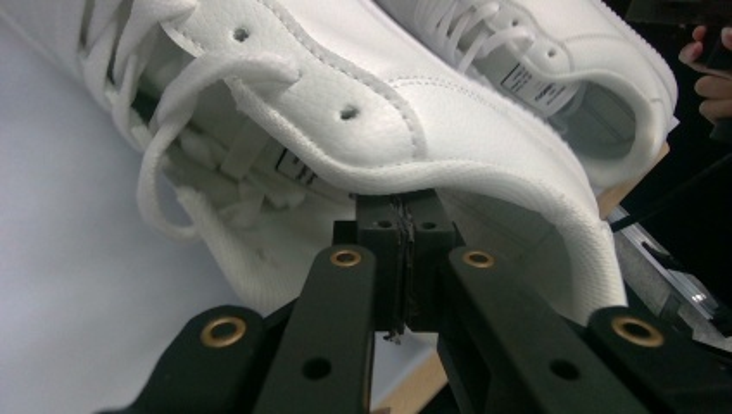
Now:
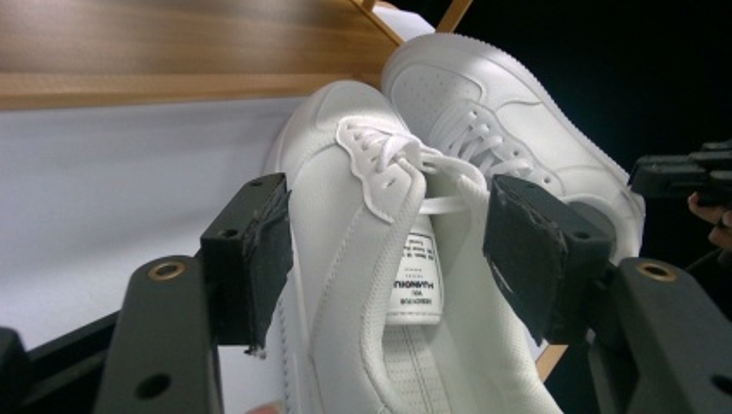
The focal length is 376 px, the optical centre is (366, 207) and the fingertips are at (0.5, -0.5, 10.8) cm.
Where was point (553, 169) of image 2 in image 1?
[560, 39]
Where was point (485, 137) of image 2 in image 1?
[479, 5]
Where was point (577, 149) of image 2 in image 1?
[594, 16]
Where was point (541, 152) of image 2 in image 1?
[546, 19]
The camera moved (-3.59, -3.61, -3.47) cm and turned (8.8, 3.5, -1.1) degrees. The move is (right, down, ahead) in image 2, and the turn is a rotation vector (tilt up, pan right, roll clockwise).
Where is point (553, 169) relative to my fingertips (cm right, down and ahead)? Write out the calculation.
Same point in image 1: (560, 39)
Lens distortion: small
With the camera's turn undone = (560, 39) rotated by (-8.8, -3.5, 1.1) degrees = (525, 111)
Shift in y = 111 − 169 = -58 px
Pixels from centre = 111 − 207 = -96 px
Depth = (focal length × move down − pixels from centre × move ahead) / shift = (376 × (-3.61) − (-96) × (-3.47)) / (-58) = (-1357.36 − 333.12) / (-58) = -1690.48 / (-58) = 29.1 cm
Right of the camera = (x − centre x) × depth / focal length = (553 − 366) × 29.1 / 376 = 14.5 cm
Down from the camera = (y − centre y) × depth / focal length = (169 − 207) × 29.1 / 376 = -2.9 cm
Offset = (right, down, depth) − fingertips = (14.5, -2.9, 29.1) − (0.5, -0.5, 10.8) = (14.0, -2.4, 18.3) cm
Between the fingers? no
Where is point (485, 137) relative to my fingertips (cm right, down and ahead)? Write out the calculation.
Same point in image 1: (479, 5)
Lens distortion: small
With the camera's turn undone = (479, 5) rotated by (-8.8, -3.5, 1.1) degrees = (451, 79)
Shift in y = 79 − 137 = -58 px
Pixels from centre = 79 − 207 = -128 px
Depth = (focal length × move down − pixels from centre × move ahead) / shift = (376 × (-3.61) − (-128) × (-3.47)) / (-58) = (-1357.36 − 444.16) / (-58) = -1801.52 / (-58) = 31.1 cm
Right of the camera = (x − centre x) × depth / focal length = (485 − 366) × 31.1 / 376 = 9.8 cm
Down from the camera = (y − centre y) × depth / focal length = (137 − 207) × 31.1 / 376 = -5.8 cm
Offset = (right, down, depth) − fingertips = (9.8, -5.8, 31.1) − (0.5, -0.5, 10.8) = (9.3, -5.3, 20.3) cm
Between the fingers? no
